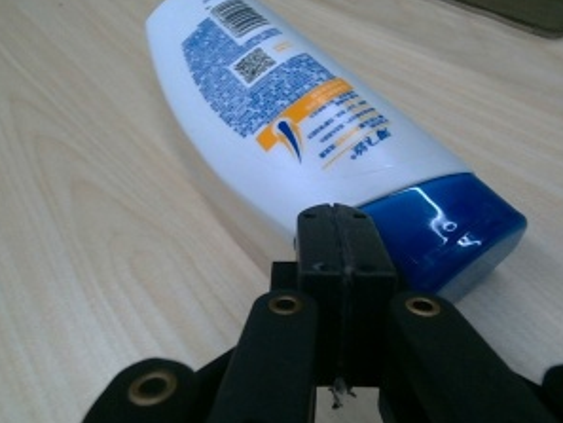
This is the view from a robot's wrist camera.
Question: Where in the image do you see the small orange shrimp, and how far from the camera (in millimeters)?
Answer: I can't spot any small orange shrimp.

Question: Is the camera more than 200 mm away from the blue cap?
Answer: no

